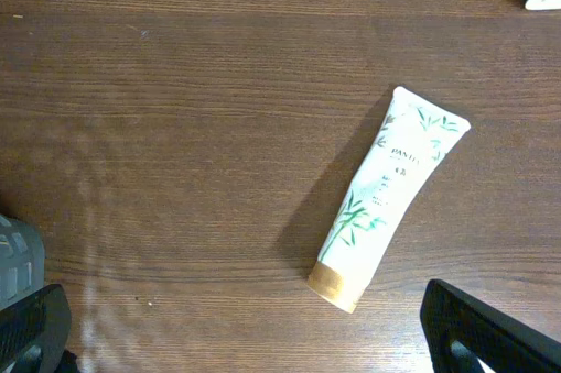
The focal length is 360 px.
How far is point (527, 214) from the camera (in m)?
0.35
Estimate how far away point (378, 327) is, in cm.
35.1
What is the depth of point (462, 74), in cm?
35.9
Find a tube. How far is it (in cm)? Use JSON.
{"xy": [421, 130], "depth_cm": 33.4}
